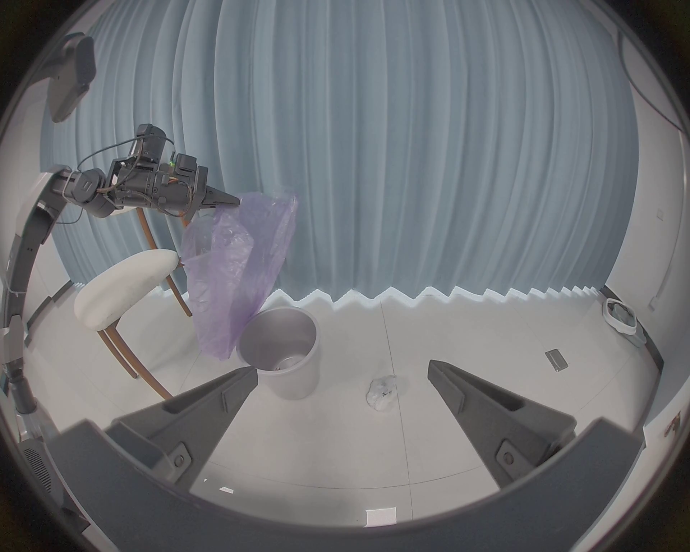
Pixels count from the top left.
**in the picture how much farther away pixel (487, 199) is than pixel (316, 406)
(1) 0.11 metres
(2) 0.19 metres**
1

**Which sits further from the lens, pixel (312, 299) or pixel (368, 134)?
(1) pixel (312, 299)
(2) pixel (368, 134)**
1

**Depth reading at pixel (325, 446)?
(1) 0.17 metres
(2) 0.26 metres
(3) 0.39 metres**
3

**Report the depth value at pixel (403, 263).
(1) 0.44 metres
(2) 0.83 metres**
2

